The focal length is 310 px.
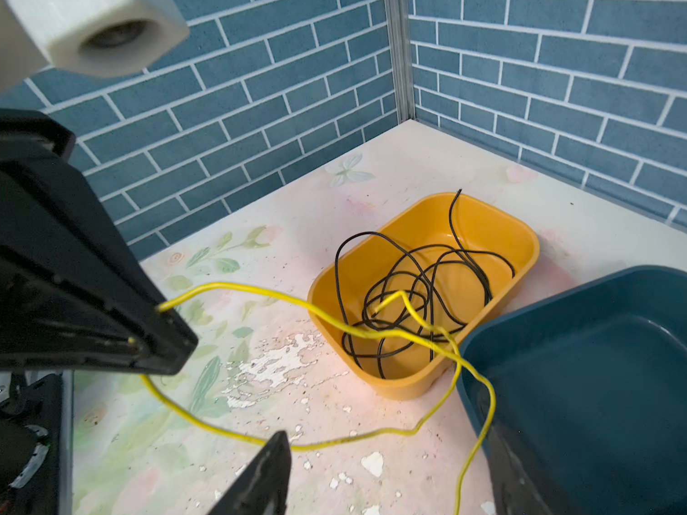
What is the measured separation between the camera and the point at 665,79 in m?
0.321

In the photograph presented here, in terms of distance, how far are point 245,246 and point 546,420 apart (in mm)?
470

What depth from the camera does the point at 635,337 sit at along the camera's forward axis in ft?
0.894

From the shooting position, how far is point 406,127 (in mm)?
693

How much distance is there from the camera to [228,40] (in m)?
0.535

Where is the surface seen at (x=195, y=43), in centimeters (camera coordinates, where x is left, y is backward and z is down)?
(22.0, -51.8, -30.5)

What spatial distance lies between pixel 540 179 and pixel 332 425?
1.523 ft

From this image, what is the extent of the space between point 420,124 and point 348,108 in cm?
16.4

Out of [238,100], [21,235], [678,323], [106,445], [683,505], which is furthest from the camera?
[238,100]

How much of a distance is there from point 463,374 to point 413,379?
0.043 metres

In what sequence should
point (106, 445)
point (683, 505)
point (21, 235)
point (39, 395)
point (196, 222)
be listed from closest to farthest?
point (21, 235)
point (683, 505)
point (106, 445)
point (39, 395)
point (196, 222)

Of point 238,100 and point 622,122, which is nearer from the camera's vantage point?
point 622,122

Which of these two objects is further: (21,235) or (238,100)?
(238,100)

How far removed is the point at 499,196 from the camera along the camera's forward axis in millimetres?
465

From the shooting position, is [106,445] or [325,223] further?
[325,223]

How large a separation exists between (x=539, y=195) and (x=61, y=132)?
51.8 centimetres

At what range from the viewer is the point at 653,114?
1.129ft

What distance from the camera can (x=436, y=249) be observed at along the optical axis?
0.420 m

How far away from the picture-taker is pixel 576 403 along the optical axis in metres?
0.251

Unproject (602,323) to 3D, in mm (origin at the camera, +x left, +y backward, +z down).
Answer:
(-273, -287, 65)

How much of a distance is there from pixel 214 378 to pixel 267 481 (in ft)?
1.114

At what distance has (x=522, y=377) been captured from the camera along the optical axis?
0.279 m

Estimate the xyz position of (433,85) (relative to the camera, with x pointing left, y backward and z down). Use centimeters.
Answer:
(-20.0, -65.7, -34.9)
